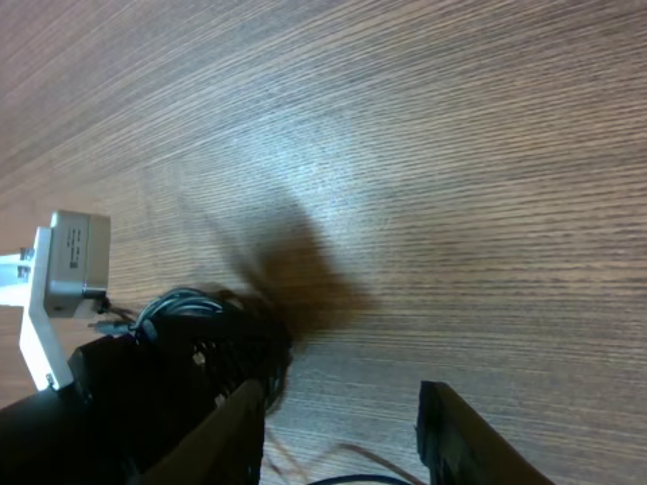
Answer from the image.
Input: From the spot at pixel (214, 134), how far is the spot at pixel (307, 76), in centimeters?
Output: 7.6 cm
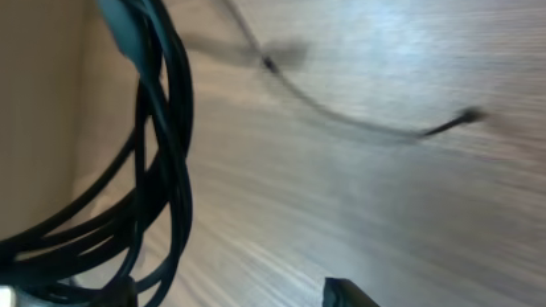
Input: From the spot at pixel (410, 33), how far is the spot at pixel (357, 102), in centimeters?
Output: 6.3 cm
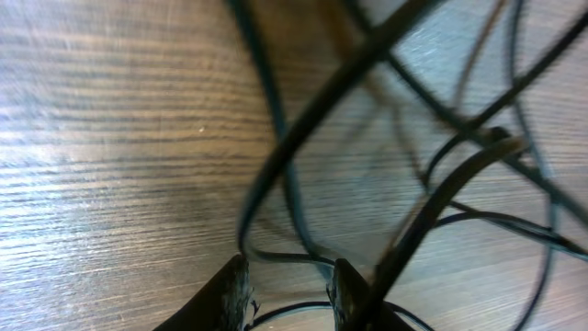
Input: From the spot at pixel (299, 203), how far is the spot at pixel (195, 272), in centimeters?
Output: 4.8 cm
